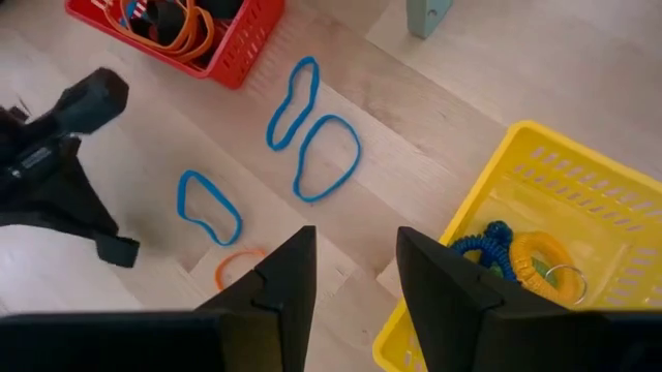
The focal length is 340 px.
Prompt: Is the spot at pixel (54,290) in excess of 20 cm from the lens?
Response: yes

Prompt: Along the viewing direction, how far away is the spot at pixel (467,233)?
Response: 22.7 cm

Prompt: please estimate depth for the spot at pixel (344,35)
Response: 27.3 cm

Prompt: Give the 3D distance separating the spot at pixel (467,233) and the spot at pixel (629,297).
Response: 9.2 cm

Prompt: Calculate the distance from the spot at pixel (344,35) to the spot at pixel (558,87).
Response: 16.2 cm

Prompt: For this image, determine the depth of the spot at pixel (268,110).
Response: 27.7 cm

